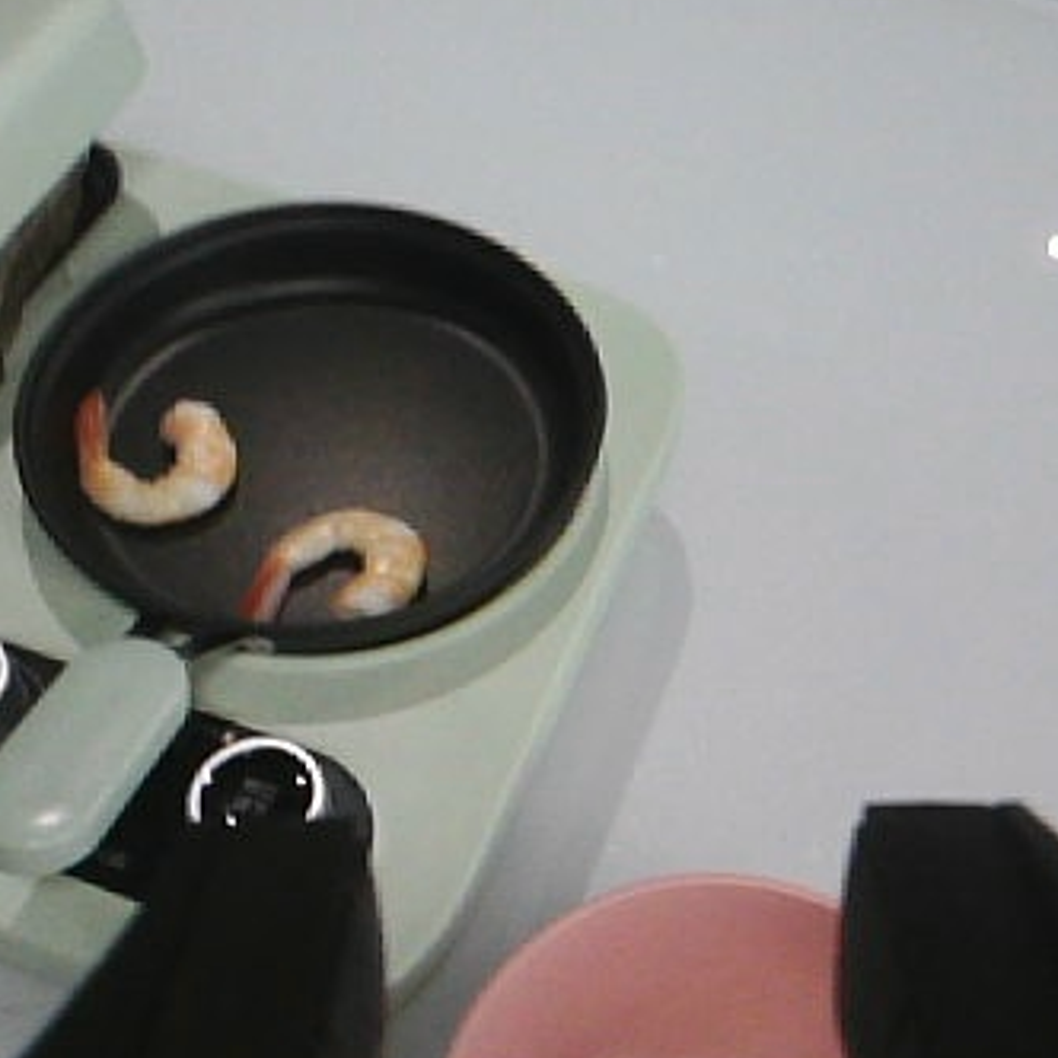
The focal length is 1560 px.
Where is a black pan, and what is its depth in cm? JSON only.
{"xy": [396, 368], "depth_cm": 48.5}
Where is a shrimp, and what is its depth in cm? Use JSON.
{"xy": [195, 479], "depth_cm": 44.2}
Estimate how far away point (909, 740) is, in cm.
47.3
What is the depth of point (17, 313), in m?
0.48
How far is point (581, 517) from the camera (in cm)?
44.4
